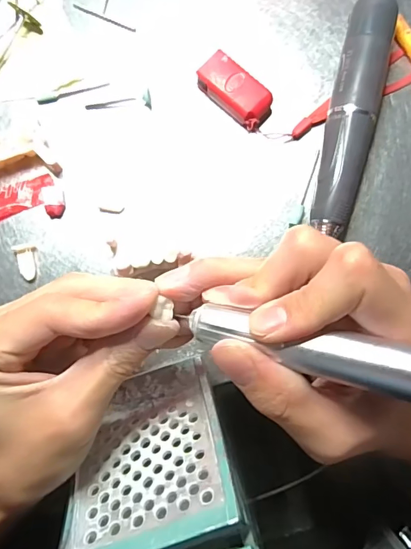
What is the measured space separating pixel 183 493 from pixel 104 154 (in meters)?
0.182

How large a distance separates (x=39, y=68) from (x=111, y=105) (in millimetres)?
50

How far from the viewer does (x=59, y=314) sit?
166mm

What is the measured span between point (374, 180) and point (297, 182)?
0.046 m

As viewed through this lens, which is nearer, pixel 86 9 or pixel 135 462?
pixel 135 462

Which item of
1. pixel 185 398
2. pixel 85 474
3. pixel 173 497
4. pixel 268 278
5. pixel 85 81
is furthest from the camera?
pixel 85 81

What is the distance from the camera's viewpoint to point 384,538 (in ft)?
0.819

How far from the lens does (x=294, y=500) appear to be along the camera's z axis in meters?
0.341

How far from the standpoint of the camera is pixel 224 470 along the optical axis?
0.188 meters

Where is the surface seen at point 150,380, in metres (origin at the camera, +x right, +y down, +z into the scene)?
(-0.029, 0.055, 0.231)

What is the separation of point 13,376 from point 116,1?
9.12 inches

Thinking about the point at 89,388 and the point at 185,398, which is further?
the point at 185,398

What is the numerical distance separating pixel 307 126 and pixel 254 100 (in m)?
0.036

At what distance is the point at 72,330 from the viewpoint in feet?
0.549

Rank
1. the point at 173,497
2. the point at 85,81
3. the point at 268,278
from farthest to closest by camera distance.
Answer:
the point at 85,81 → the point at 173,497 → the point at 268,278

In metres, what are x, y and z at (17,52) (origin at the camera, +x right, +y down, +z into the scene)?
(-0.115, -0.136, 0.259)

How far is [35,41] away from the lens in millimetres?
261

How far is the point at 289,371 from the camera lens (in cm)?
15.5

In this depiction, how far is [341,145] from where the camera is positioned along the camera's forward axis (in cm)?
22.7

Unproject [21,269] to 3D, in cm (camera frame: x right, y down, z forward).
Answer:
(-10.2, -0.3, 24.3)

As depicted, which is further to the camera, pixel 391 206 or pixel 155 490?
pixel 391 206

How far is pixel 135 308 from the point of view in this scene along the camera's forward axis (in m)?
0.166

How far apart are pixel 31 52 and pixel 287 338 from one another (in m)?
0.236
